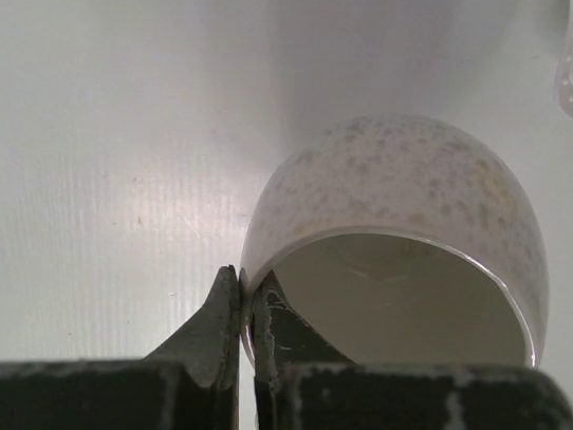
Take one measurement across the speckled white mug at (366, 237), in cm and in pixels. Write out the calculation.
Physical span ≈ 8.4 cm
Edges: (246, 235), (541, 242)
Span in the image = √((541 - 246)² + (242 - 235)²) = 295 px
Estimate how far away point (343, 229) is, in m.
0.106
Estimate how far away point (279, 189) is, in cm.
13.0
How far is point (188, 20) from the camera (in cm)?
18.3
